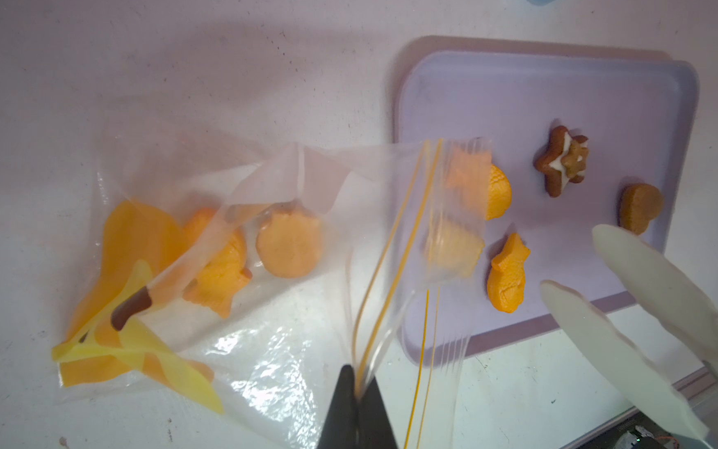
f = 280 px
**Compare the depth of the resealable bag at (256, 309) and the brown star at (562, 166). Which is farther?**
Ranking the resealable bag at (256, 309) and the brown star at (562, 166) by depth, the farther comes out as the brown star.

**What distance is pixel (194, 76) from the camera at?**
The depth at pixel (194, 76) is 148 mm.

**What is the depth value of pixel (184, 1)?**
Along the camera's viewing axis, pixel (184, 1) is 141 mm out.

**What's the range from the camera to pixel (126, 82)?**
From where the picture was taken, pixel (126, 82) is about 139 mm away.

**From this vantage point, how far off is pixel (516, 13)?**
From the lens, pixel (516, 13) is about 203 mm away.

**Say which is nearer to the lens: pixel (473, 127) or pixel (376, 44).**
In the comparison between pixel (473, 127) and pixel (376, 44), the closer to the camera is pixel (376, 44).

